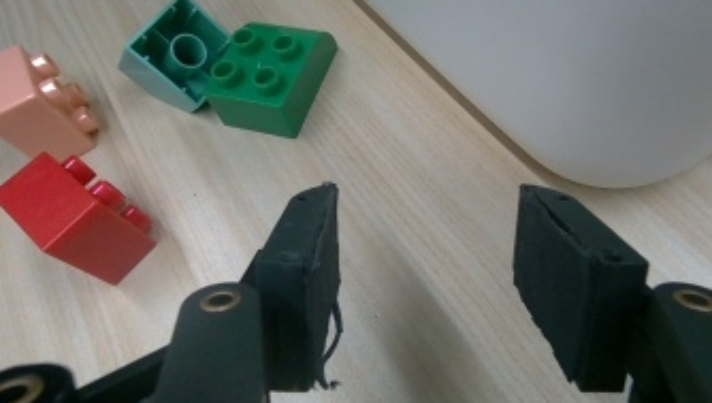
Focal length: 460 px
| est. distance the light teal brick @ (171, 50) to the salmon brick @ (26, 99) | 1.9 inches |
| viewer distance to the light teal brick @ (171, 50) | 6.9 inches |
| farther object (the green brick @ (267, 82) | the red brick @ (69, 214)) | the green brick |
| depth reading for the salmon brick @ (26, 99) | 6.3 inches |
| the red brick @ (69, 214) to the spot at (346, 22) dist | 5.0 inches |
